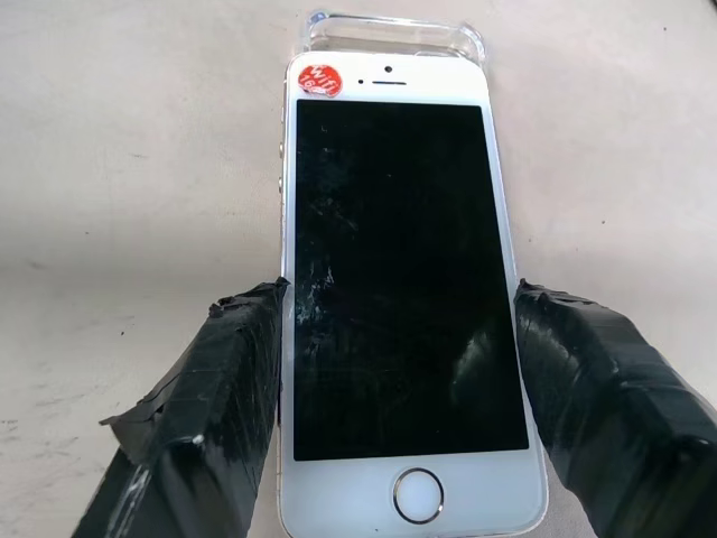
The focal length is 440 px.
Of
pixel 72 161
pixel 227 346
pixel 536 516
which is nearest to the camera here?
pixel 227 346

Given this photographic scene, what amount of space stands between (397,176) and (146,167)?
2.59 inches

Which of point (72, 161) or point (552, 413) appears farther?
point (72, 161)

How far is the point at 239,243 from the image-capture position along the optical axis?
0.373ft

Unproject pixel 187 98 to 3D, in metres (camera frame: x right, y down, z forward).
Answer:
(-0.047, -0.048, 0.124)

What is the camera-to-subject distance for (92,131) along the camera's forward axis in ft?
0.382

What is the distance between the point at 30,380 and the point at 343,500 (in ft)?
0.236

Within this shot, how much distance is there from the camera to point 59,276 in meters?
0.103

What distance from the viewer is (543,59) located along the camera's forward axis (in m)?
0.147

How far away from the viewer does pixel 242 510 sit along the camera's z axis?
6.8 centimetres

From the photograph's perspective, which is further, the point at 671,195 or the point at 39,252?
the point at 671,195

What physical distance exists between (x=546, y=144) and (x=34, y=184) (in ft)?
0.470

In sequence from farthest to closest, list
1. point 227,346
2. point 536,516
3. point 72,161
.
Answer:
1. point 72,161
2. point 536,516
3. point 227,346

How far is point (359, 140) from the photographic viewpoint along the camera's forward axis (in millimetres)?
114

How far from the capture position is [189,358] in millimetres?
68

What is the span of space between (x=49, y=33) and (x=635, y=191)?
0.583 ft

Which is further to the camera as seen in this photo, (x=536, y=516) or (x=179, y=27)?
(x=179, y=27)

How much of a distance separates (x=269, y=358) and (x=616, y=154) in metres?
0.125

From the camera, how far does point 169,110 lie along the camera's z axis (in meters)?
0.122

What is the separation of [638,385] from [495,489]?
4.1cm

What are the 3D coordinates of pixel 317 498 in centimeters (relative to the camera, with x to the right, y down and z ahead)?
(-0.7, 4.5, 8.6)

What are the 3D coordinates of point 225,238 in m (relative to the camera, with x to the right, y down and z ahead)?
(-0.033, -0.008, 0.114)

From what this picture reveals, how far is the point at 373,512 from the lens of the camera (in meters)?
0.086
